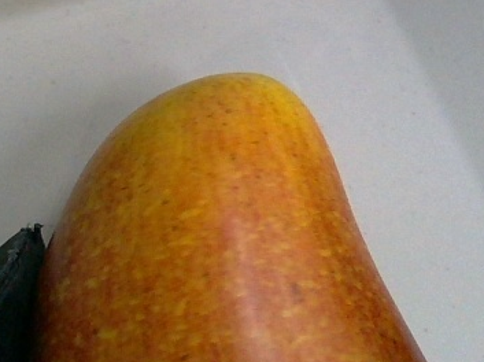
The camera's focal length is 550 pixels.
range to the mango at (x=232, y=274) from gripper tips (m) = 0.03
